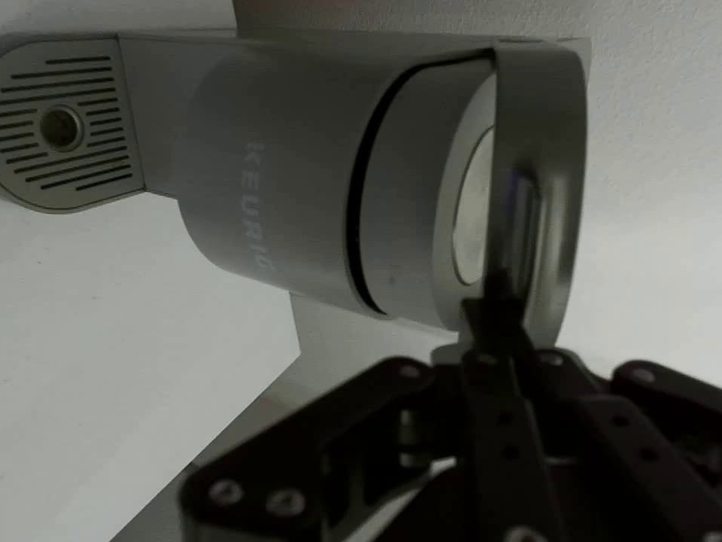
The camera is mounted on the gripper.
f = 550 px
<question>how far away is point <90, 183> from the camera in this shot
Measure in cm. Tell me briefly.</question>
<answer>38.2 centimeters, roughly.</answer>
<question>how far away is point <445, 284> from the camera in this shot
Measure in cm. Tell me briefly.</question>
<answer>20.7 centimeters, roughly.</answer>
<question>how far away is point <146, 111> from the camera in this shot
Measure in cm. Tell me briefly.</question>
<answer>38.1 centimeters, roughly.</answer>
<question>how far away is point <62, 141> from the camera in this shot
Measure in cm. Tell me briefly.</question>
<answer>36.7 centimeters, roughly.</answer>
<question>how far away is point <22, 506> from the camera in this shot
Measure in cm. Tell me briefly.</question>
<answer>42.9 centimeters, roughly.</answer>
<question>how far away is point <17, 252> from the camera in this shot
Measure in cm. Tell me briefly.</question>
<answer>38.1 centimeters, roughly.</answer>
